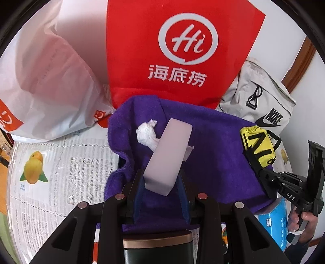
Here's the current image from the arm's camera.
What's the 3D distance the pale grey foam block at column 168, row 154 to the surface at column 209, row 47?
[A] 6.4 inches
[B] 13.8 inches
A

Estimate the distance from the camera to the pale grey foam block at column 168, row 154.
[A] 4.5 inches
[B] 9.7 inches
A

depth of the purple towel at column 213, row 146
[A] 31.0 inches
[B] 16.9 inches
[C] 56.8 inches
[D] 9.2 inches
D

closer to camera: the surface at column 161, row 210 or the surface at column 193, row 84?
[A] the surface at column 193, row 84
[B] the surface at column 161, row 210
B

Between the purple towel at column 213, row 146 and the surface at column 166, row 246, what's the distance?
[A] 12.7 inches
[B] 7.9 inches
B

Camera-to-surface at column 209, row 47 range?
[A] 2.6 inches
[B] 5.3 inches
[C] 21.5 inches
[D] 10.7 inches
B

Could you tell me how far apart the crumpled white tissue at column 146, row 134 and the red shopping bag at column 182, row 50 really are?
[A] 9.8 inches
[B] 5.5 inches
B

